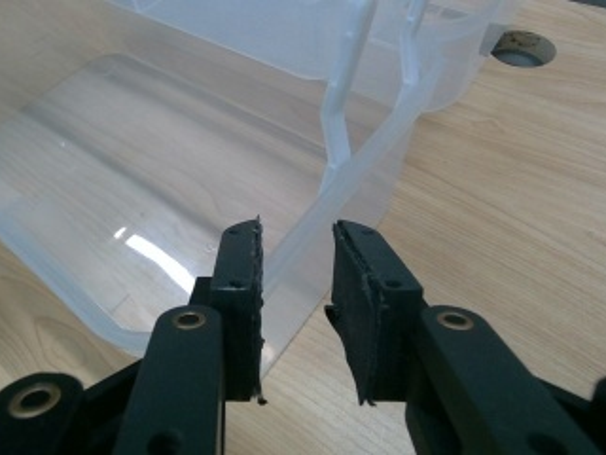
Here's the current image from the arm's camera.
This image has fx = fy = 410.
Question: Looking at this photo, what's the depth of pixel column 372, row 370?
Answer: approx. 7.9 centimetres

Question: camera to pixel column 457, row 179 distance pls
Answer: approx. 27.8 centimetres

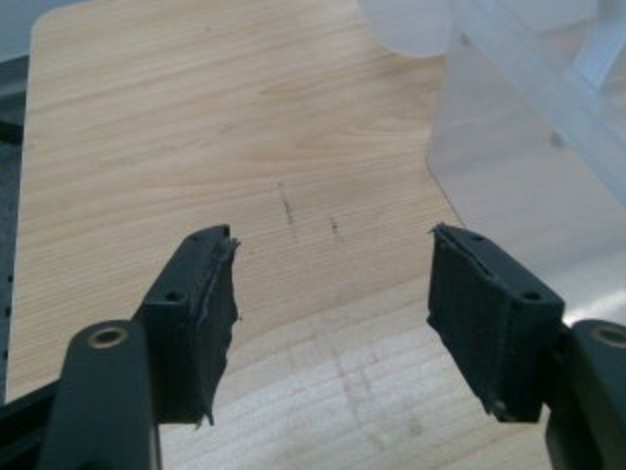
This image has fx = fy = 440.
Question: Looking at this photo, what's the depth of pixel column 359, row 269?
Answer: approx. 21.6 centimetres

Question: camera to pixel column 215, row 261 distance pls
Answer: approx. 9.0 centimetres

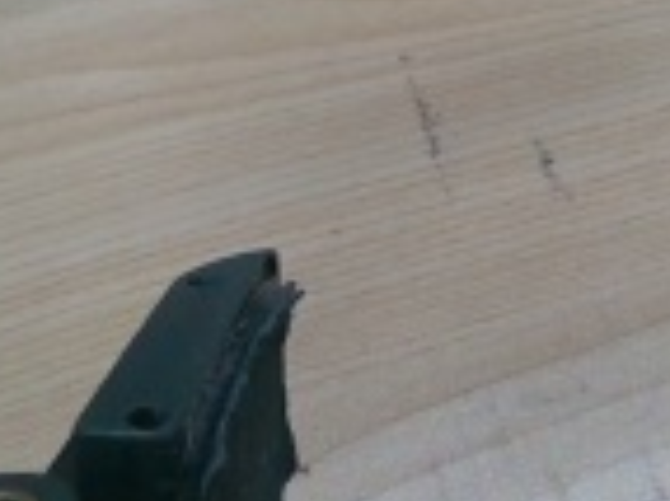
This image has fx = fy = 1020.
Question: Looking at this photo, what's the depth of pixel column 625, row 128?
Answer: approx. 20.8 centimetres

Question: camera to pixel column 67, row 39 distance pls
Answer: approx. 24.7 centimetres

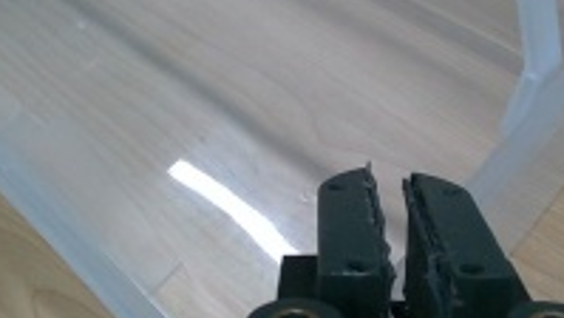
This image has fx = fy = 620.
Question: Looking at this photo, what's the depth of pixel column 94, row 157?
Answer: approx. 27.6 centimetres

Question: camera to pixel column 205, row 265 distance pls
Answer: approx. 23.6 centimetres

